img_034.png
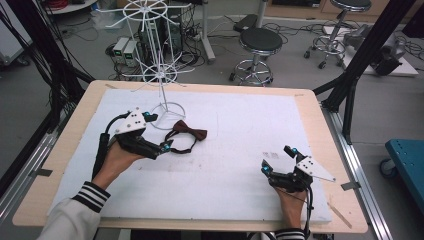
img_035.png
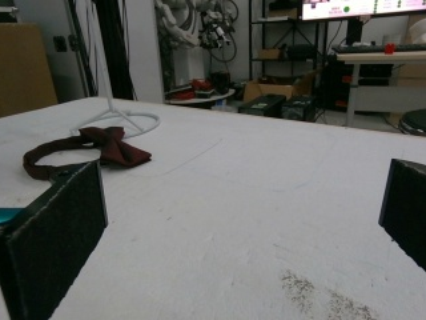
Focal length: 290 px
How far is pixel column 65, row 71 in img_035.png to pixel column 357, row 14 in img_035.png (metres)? 1.69 m
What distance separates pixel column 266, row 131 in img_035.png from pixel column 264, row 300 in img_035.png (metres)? 0.28 m
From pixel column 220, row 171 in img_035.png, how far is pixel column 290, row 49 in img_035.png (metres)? 2.83 m
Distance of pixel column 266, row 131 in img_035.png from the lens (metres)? 0.40 m
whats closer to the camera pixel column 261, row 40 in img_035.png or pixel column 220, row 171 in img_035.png pixel column 220, row 171 in img_035.png
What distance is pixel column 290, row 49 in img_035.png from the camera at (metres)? 2.81 m
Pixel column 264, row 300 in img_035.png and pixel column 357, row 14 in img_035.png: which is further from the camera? pixel column 357, row 14 in img_035.png
